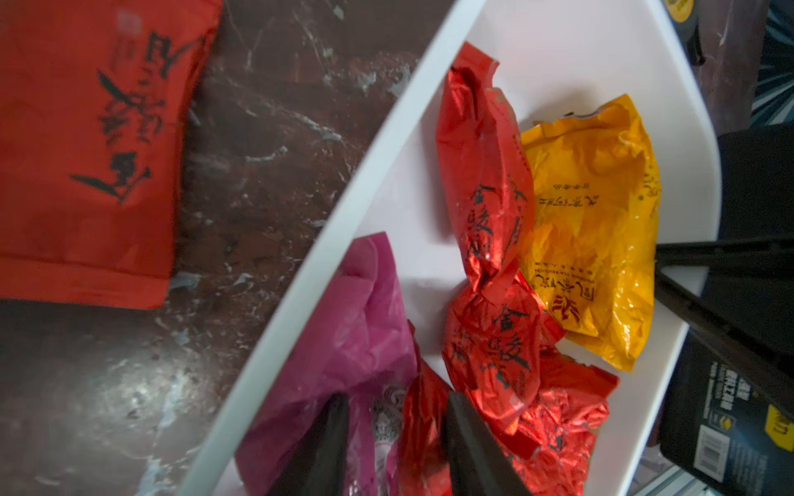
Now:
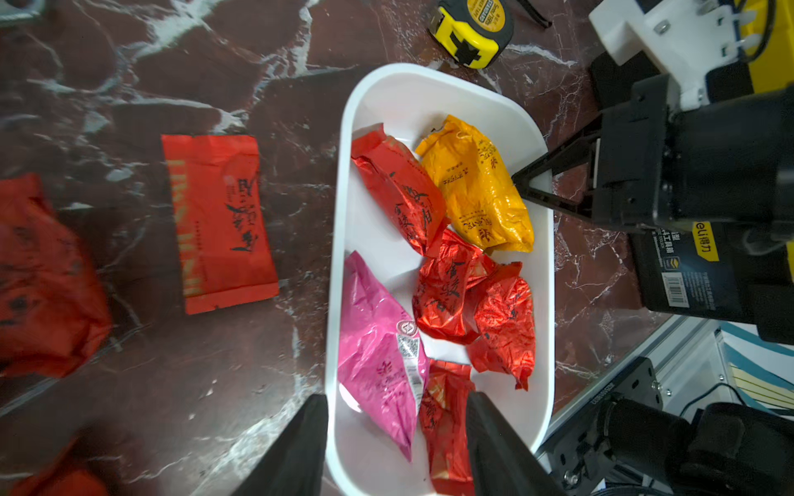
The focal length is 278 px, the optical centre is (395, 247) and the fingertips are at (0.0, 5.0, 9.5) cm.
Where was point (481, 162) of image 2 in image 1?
[639, 198]
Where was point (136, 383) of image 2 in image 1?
out of view
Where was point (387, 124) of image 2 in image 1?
[501, 69]
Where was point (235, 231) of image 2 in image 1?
[100, 141]
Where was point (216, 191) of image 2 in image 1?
[86, 32]
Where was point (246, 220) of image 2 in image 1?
[134, 128]
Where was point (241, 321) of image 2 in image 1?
[61, 331]
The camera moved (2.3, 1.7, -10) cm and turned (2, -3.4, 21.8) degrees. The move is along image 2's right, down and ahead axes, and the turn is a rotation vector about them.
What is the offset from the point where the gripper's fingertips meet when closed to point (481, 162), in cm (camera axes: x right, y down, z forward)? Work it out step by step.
Same point in image 1: (639, 198)
Lens distortion: small
With the camera's turn undone = (639, 198) rotated by (-2, 3.4, -21.8) degrees = (630, 112)
Shift in x = 630 - 481 = 149 px
Pixels from centre = 630 - 395 = 235 px
Depth = (focal length * move right - pixels from centre * move ahead) / shift = (278 * 2.3 - 235 * (-10)) / 149 = (639.4 - (-2350)) / 149 = 2989.4 / 149 = 20.1 cm
Right of the camera ≈ 6.2 cm
Down from the camera ≈ -5.7 cm
From the fingertips = (right, down, depth) - fingertips = (6.2, -5.7, 20.1) - (0.0, 5.0, 9.5) = (6.2, -10.7, 10.6) cm
Is that point where the fingertips would close? no
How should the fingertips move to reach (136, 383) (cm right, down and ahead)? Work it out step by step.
Same point in image 1: out of view, so can't triangulate
Estimated depth ≈ 16.8 cm
Right of the camera ≈ -15.7 cm
Down from the camera ≈ 7.7 cm
From the fingertips = (right, down, depth) - fingertips = (-15.7, 7.7, 16.8) - (0.0, 5.0, 9.5) = (-15.7, 2.7, 7.3) cm
Is that point where the fingertips would close? no
